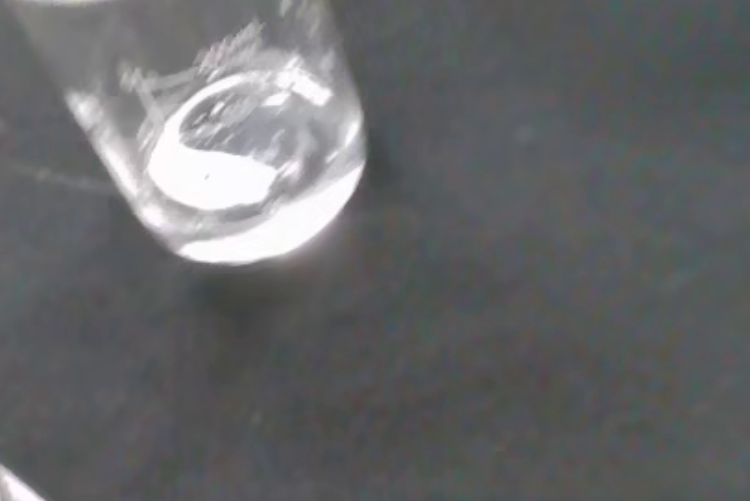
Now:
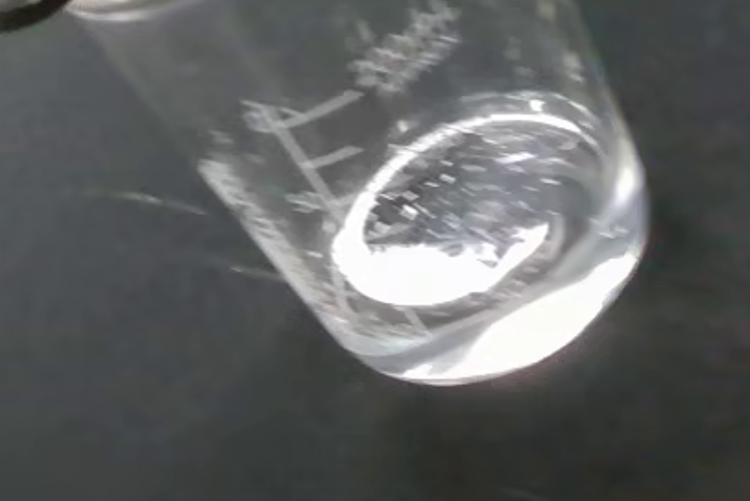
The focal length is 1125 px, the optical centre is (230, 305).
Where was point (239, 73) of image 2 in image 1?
[119, 45]
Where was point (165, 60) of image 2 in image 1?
[67, 32]
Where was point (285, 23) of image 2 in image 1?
[157, 16]
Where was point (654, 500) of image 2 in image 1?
[363, 335]
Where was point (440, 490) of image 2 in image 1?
[223, 336]
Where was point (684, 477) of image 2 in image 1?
[380, 321]
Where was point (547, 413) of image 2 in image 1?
[294, 283]
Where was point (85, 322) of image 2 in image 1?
out of view
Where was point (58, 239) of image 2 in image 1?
out of view
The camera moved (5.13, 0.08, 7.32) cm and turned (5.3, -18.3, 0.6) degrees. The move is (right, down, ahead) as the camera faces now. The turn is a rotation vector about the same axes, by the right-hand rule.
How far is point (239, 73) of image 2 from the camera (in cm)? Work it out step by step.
Same point in image 1: (119, 45)
Lens distortion: small
With the camera's turn undone = (119, 45) rotated by (-5.3, 18.3, -0.6) degrees = (480, 149)
Parallax in x = 480 - 239 = 241 px
Pixels from centre = 480 - 230 = 250 px
Depth = (focal length * move right - pixels from centre * move ahead) / parallax = (1125 * 5.13 - 250 * 7.32) / 241 = (5771.25 - 1830) / 241 = 3941.25 / 241 = 16.4 cm
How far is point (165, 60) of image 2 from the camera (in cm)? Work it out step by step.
Same point in image 1: (67, 32)
Lens distortion: small
With the camera's turn undone = (67, 32) rotated by (-5.3, 18.3, -0.6) degrees = (427, 140)
Parallax in x = 427 - 165 = 262 px
Pixels from centre = 427 - 230 = 197 px
Depth = (focal length * move right - pixels from centre * move ahead) / parallax = (1125 * 5.13 - 197 * 7.32) / 262 = (5771.25 - 1442.04) / 262 = 4329.21 / 262 = 16.5 cm
